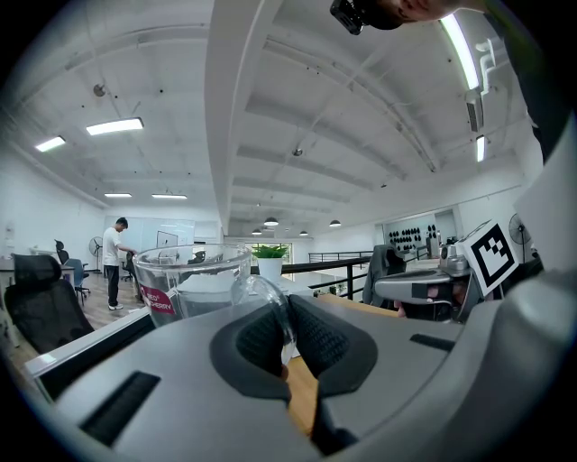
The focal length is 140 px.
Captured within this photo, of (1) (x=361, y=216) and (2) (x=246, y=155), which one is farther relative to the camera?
(1) (x=361, y=216)

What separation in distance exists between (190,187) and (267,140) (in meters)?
3.609

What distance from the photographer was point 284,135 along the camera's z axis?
9.510 ft

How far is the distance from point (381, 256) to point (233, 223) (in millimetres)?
7008

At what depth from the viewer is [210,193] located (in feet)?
16.174

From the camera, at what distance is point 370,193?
5.954 m

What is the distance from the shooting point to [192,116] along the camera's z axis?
1.968 metres

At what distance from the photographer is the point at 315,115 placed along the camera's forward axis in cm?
231.3

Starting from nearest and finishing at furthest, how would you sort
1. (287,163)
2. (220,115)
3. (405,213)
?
(220,115)
(287,163)
(405,213)

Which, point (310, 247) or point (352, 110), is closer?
point (352, 110)

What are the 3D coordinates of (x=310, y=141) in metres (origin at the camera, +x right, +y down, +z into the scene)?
(0.565, -2.231, 3.046)

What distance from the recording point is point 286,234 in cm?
757.0

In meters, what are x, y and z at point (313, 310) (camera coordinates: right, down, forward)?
(0.017, 0.053, 0.081)

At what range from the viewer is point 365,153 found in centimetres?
329.4

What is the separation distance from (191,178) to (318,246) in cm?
652.9

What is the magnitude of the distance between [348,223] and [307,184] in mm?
3261

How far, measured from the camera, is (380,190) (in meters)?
5.603
